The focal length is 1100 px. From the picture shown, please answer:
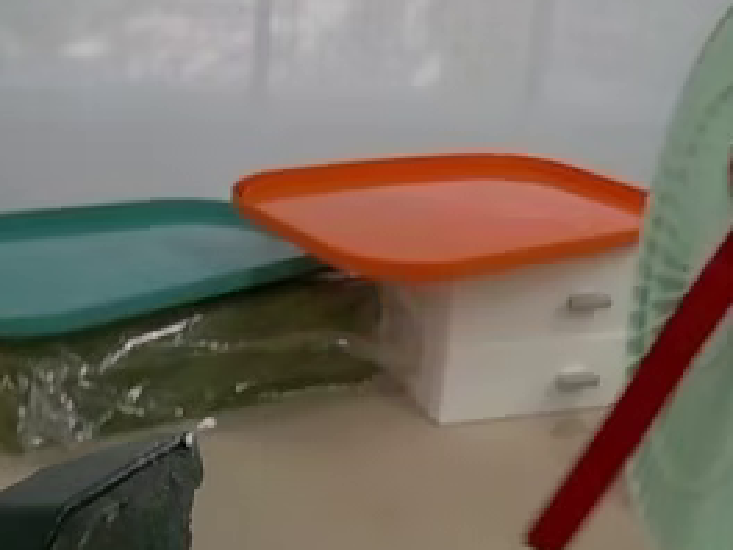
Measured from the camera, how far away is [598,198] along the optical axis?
0.675 metres

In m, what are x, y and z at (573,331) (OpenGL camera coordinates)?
(0.115, -0.031, -0.600)

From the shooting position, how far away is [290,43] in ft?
2.814

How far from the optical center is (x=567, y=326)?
596mm

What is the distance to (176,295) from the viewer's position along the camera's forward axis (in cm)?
53.9

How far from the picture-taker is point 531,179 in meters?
0.700

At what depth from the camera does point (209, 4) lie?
823 millimetres

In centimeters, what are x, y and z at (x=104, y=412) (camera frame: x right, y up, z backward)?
(-12.4, -6.6, -53.8)

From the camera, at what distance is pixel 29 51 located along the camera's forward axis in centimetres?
78.1

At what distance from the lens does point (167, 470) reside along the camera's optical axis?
0.310 ft

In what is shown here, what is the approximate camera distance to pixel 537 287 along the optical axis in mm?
579

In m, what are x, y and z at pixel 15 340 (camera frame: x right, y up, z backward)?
(-0.155, -0.030, -0.509)

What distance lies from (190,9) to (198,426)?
0.365 meters
